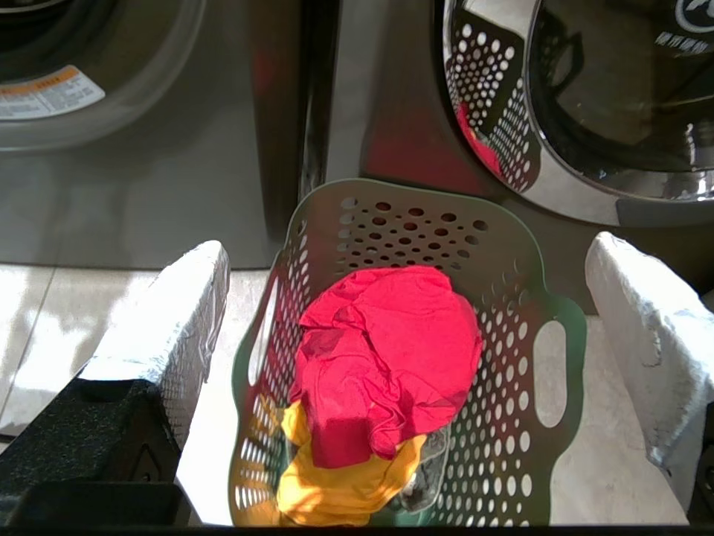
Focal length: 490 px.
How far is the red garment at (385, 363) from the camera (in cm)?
62.9
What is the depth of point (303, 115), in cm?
53.1
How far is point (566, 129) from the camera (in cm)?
46.6
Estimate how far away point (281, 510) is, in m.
0.588
